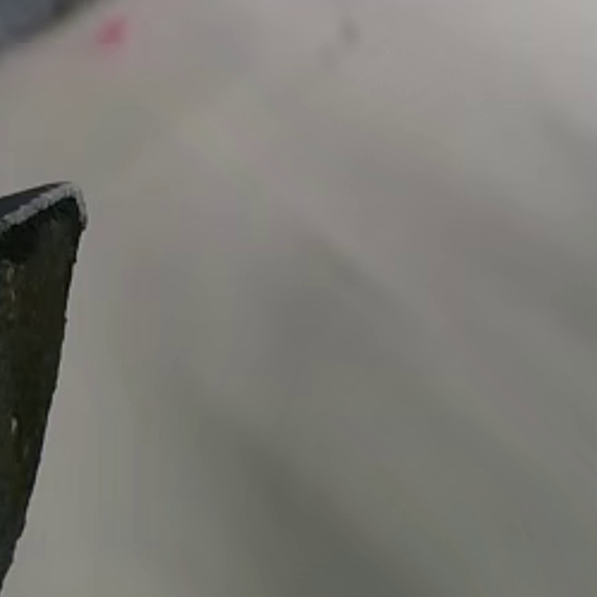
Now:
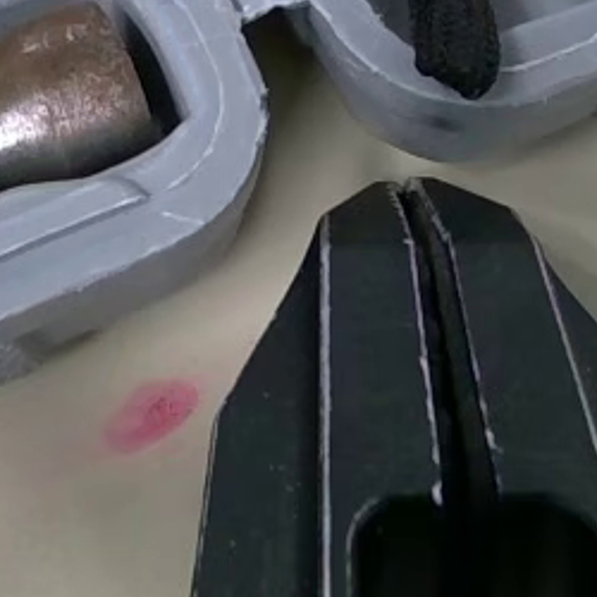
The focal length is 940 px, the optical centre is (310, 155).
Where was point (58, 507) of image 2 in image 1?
[80, 61]
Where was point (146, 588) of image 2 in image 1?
[129, 75]
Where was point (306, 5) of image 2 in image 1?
out of view
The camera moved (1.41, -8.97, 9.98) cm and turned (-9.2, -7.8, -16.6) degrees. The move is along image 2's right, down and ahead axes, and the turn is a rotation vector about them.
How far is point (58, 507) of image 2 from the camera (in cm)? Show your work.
Match in image 1: (80, 61)
Lens distortion: small
With the camera's turn undone = (80, 61) rotated by (9.2, 7.8, 16.6) degrees = (264, -135)
Shift in y = -135 - 507 = -642 px
Pixels from centre = -135 - 155 = -290 px
Depth = (focal length * move down - pixels from centre * move ahead) / shift = (940 * (-8.97) - (-290) * 9.98) / (-642) = (-8431.8 - (-2894.2)) / (-642) = -5537.6 / (-642) = 8.6 cm
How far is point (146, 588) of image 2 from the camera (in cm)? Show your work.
Match in image 1: (129, 75)
Lens distortion: small
With the camera's turn undone = (129, 75) rotated by (9.2, 7.8, 16.6) degrees = (307, -107)
Shift in y = -107 - 588 = -695 px
Pixels from centre = -107 - 155 = -262 px
Depth = (focal length * move down - pixels from centre * move ahead) / shift = (940 * (-8.97) - (-262) * 9.98) / (-695) = (-8431.8 - (-2614.76)) / (-695) = -5817.04 / (-695) = 8.4 cm
